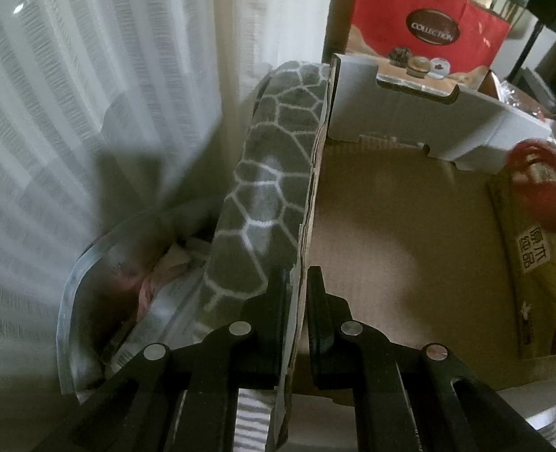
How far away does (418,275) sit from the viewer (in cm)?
13.9

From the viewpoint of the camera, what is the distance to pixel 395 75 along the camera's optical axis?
496mm

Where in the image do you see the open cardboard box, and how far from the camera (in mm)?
[386, 230], 151 mm

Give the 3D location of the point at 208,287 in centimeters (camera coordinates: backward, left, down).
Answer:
(-14.3, 3.7, 3.3)

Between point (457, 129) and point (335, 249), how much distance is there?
0.115 m

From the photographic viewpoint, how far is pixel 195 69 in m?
0.235

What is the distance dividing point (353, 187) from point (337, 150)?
30mm

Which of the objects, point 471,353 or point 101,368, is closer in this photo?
point 471,353

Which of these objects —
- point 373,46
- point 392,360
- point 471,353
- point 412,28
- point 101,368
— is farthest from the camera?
point 373,46

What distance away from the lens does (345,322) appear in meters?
0.082

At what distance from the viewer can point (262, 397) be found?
0.115 m

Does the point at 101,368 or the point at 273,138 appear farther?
the point at 101,368

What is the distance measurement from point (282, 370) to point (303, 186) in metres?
0.117

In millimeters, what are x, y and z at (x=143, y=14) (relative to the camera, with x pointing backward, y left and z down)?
(-160, 117, -172)

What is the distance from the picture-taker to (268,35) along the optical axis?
8.14 inches

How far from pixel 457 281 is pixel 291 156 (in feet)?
0.432

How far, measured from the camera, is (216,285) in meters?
0.143

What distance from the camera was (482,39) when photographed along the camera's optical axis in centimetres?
33.9
